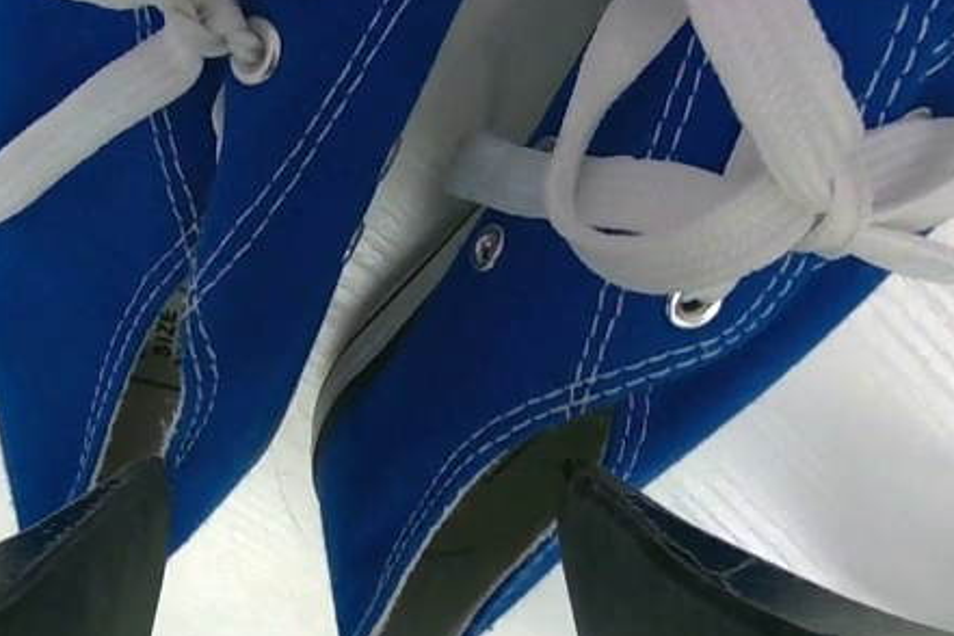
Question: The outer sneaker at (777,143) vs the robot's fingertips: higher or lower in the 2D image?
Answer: higher

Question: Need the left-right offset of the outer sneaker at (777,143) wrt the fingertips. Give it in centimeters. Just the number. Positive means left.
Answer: -4.7

